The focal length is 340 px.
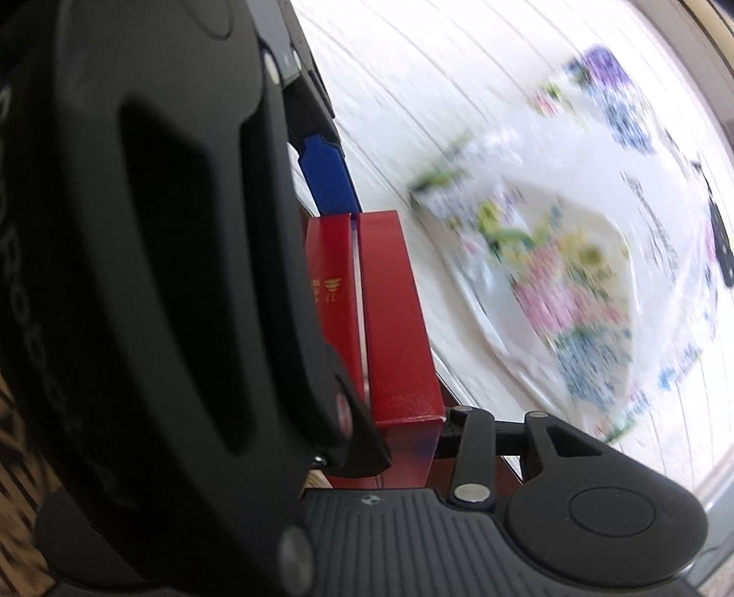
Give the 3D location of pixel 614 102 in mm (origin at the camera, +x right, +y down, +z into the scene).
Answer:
(271, -238, 256)

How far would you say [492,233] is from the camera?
27.1cm

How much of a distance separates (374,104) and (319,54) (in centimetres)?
9.5

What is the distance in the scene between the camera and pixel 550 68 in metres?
0.28

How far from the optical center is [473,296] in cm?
32.3

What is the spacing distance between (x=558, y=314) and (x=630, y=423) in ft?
0.53

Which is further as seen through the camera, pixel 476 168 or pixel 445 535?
pixel 476 168

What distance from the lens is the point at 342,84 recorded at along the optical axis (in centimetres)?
30.5

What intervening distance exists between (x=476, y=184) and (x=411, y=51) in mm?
191

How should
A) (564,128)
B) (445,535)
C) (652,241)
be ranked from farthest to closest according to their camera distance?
(564,128) > (652,241) > (445,535)

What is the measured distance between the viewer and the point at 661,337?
0.822 feet

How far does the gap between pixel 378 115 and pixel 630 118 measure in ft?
0.95

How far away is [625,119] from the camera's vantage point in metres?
0.26

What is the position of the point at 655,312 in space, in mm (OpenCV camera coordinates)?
(266, -1, 241)

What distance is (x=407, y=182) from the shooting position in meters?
0.32

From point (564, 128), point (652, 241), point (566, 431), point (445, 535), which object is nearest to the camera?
point (445, 535)

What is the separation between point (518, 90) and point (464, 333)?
28.2 cm

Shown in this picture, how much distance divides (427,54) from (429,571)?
1.360 ft

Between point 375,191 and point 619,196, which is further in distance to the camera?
point 375,191

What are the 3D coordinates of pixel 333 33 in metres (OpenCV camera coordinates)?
(-0.046, -0.321, 0.292)

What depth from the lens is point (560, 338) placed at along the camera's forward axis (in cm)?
30.1

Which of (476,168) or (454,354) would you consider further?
(454,354)

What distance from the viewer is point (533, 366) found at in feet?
1.03
